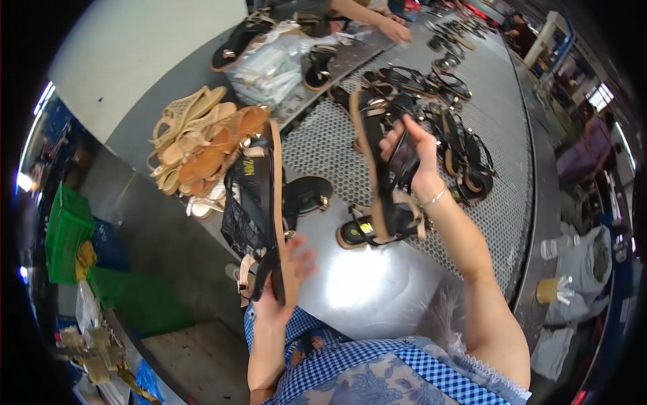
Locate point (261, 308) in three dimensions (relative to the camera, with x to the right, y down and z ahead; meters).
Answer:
(-0.099, 0.135, 0.249)

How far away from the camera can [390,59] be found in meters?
0.688

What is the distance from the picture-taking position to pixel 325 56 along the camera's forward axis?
576mm

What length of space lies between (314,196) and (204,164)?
0.247 meters

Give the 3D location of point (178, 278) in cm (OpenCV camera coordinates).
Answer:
(-100.7, 45.0, 101.6)

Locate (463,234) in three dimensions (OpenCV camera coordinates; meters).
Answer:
(0.215, 0.042, 0.292)

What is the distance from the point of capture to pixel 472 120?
2.013 ft

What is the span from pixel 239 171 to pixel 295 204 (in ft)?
0.446

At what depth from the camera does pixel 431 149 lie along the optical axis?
10.51 inches

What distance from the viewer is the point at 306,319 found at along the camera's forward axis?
472 millimetres

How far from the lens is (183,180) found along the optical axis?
1.228ft

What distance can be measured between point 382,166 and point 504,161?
62.3 centimetres

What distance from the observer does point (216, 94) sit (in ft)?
1.340

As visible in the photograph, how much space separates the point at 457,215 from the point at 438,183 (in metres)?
0.067

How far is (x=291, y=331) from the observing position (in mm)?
459

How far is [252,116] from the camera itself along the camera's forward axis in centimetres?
43.0
